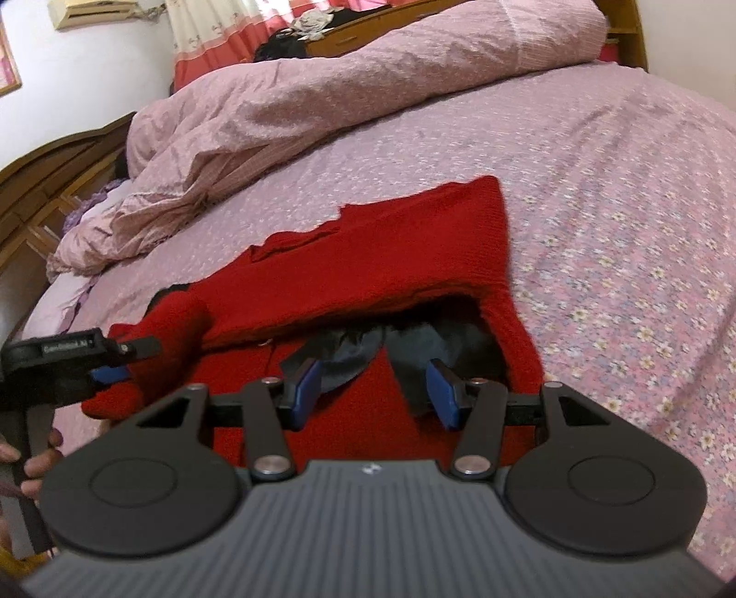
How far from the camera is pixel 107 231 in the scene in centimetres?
79.6

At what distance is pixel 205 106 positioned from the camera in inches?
37.83

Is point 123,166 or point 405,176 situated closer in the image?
point 405,176

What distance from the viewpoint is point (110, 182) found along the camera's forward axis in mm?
1342

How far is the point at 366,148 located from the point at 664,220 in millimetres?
472

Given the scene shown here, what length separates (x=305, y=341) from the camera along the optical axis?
259 millimetres

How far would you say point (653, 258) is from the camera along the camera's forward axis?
7.34 inches

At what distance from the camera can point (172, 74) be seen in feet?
6.838

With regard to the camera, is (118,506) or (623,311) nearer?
(118,506)

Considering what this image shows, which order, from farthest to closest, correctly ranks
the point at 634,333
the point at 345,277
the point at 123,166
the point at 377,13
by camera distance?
1. the point at 377,13
2. the point at 123,166
3. the point at 345,277
4. the point at 634,333

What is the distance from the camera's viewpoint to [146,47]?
1782 millimetres

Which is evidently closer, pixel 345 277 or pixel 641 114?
pixel 345 277

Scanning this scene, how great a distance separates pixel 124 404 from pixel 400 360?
11.09 inches

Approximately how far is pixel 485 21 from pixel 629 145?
0.520m

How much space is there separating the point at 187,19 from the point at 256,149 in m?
2.438

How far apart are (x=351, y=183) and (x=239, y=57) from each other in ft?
7.943

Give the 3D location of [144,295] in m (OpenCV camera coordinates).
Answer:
(-0.411, 0.023, 0.519)

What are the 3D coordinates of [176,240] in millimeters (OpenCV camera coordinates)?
(-429, -92, 659)

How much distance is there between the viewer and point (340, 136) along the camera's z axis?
669 millimetres

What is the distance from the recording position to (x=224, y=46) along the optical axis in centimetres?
198.3

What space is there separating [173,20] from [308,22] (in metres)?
1.158

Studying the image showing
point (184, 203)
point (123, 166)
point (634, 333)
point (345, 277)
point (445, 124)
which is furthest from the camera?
point (123, 166)

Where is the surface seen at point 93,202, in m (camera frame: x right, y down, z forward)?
(-1.312, -0.376, 1.178)
